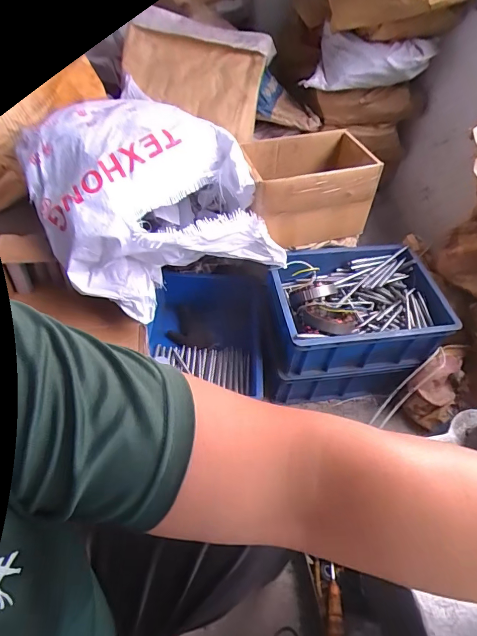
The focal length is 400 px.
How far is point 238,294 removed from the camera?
1.200 m

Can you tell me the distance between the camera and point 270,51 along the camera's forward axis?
1.355 m

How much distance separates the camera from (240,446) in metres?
0.243

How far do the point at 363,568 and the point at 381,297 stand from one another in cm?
87.3

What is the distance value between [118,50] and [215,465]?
5.747ft

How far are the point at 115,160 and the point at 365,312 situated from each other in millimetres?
717

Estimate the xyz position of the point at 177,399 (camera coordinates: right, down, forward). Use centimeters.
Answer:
(-3.8, 5.2, 25.4)

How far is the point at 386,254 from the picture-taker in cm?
109.7

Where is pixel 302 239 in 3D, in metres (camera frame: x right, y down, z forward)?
(0.172, -0.210, 1.081)

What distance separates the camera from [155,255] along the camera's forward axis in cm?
91.8

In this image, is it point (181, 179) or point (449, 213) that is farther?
point (449, 213)

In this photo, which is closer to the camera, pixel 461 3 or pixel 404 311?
pixel 404 311

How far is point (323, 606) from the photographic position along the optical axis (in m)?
0.787

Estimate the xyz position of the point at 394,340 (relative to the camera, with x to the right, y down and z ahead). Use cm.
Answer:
(36.1, 5.3, 93.2)

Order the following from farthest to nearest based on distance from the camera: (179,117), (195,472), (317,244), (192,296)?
(192,296)
(317,244)
(179,117)
(195,472)

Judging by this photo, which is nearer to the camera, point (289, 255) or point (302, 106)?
point (289, 255)

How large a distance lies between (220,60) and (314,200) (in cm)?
68.6

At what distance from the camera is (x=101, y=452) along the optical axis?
8.99 inches

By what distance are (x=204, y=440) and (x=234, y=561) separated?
267 mm

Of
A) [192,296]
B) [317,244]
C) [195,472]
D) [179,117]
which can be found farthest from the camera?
[192,296]

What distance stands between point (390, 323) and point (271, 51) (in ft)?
3.347

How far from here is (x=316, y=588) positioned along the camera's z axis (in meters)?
0.819

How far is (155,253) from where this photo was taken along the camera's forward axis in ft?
2.996
